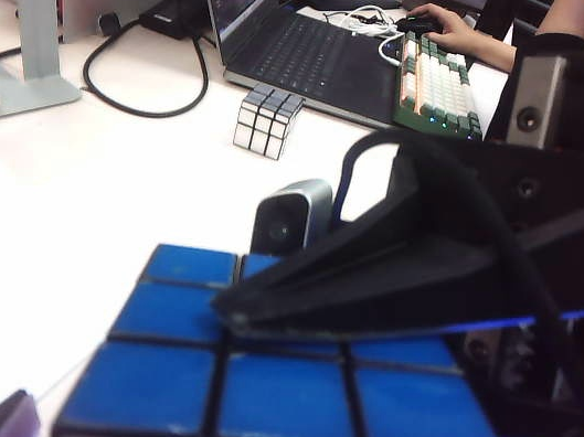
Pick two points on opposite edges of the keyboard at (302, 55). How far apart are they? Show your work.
Actual size ≈ 10.7 cm
Edges: (271, 43), (333, 67)
Apparent size = √((333 − 271)² + (67 − 43)²) = 66 px
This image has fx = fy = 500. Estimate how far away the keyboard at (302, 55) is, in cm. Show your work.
Depth = focal length × actual size ÷ apparent size = 500 × 10.7 ÷ 66 = 81.1 cm
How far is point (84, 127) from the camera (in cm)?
53.5
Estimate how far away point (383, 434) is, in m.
0.067
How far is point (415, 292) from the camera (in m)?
0.090
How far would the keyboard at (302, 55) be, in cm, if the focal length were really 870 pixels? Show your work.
Depth = focal length × actual size ÷ apparent size = 870 × 10.7 ÷ 66 = 141.0 cm
